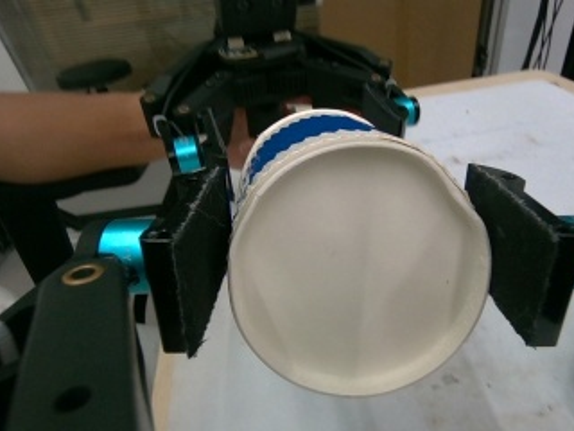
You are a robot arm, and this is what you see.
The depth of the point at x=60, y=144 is 372 mm.
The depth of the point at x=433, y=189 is 79 mm.
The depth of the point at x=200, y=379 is 245 mm.
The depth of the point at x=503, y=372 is 214 mm.
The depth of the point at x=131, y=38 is 2062 mm.
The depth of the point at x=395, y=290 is 84 mm.
